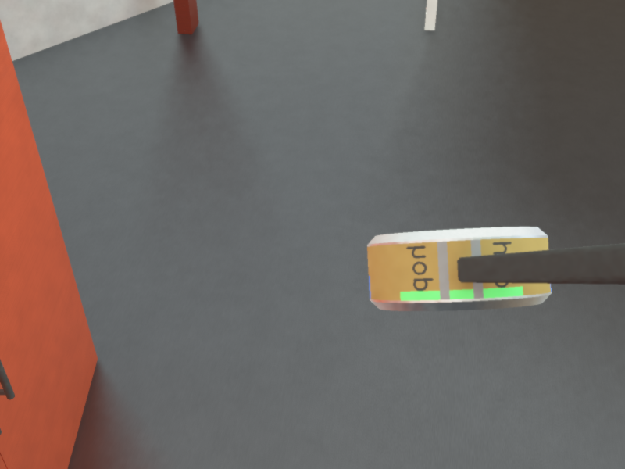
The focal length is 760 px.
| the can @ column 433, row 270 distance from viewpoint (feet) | 1 |
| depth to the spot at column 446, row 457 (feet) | 5 |
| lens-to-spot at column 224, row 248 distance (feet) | 6 |
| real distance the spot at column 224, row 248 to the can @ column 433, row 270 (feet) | 5 |
